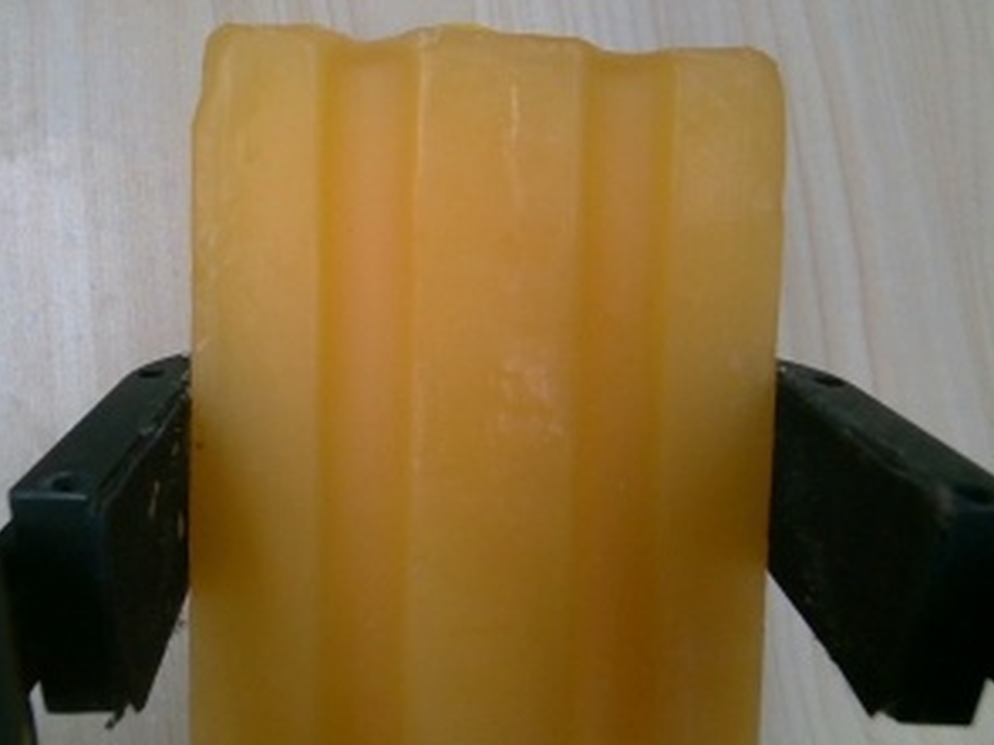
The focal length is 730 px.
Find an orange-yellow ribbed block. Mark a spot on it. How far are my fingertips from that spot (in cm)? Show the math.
Where the fingertips would meet: pixel (460, 396), depth ≈ 11.2 cm
Orange-yellow ribbed block: pixel (490, 197), depth ≈ 7.9 cm
Forward = object depth − fingertip depth = 7.9 − 11.2 = -3.3 cm
Right of the fingertips ≈ 0.1 cm
Down from the fingertips ≈ -2.4 cm
Total distance = √(forward² + right² + down²) = √((-3.3)² + 0.1² + (-2.4)²) = 4.1 cm
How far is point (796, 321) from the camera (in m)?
0.215
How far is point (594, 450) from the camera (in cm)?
8.1
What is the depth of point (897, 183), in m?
0.223
